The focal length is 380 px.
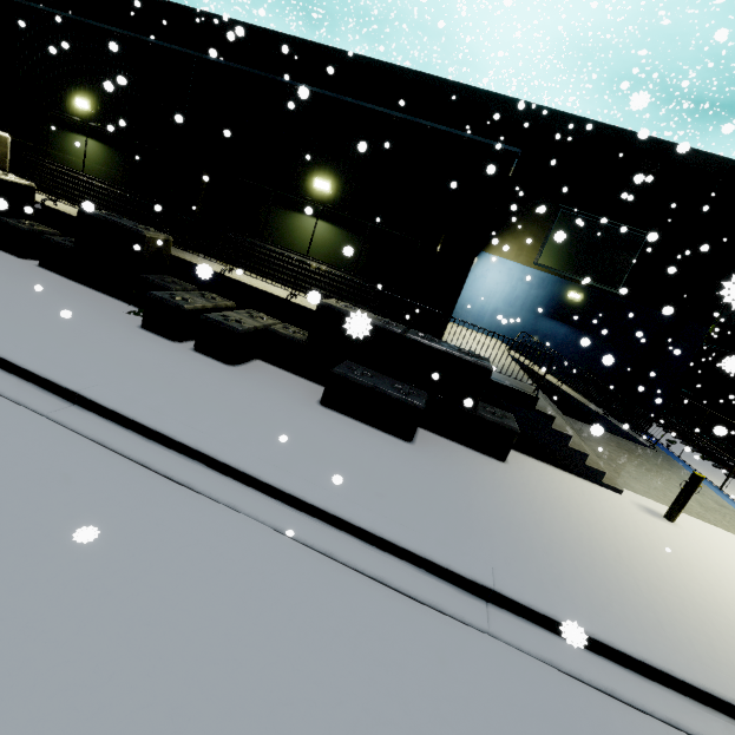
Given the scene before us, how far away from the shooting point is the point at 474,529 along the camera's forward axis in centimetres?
536

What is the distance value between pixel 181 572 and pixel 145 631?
585mm

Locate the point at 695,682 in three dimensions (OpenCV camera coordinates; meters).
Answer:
(3.54, 3.40, 4.04)

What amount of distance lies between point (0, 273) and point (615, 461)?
54.0 feet

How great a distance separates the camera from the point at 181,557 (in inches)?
147

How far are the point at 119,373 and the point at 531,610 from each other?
671 cm

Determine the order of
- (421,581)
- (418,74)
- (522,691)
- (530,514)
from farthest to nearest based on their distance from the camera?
(418,74), (530,514), (421,581), (522,691)

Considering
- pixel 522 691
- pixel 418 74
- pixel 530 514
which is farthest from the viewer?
pixel 418 74

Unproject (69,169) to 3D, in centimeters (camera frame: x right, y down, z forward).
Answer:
(-955, -634, 1216)

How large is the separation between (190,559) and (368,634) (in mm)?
1890

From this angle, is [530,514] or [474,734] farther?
[530,514]

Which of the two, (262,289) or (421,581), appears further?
(262,289)

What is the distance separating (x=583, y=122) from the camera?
48.0 feet

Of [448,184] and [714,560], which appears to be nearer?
[714,560]

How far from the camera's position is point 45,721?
2.38m

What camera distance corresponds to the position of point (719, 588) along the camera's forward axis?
240 inches

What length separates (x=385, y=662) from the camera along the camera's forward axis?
3.44m

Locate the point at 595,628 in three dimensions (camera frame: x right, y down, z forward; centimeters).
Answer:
(259, 296, 427)

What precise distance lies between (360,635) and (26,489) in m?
3.67

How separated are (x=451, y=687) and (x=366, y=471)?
2.84m

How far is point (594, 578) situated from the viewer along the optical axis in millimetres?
5211

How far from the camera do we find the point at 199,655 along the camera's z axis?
301 centimetres

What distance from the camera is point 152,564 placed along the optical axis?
3.58 metres
